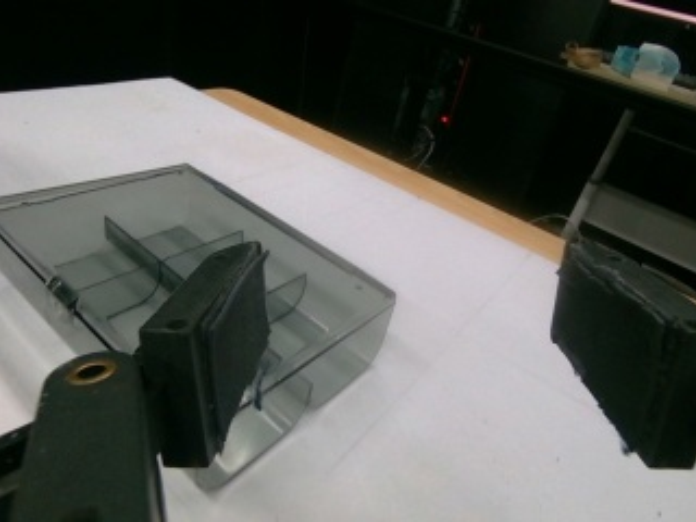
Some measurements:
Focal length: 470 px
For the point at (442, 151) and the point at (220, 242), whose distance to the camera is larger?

the point at (442, 151)

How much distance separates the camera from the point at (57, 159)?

Maybe 0.404 meters.

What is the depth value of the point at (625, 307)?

I'd say 0.074 meters.

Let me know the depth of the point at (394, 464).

0.220 meters from the camera.

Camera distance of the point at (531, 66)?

About 1.019 meters from the camera.

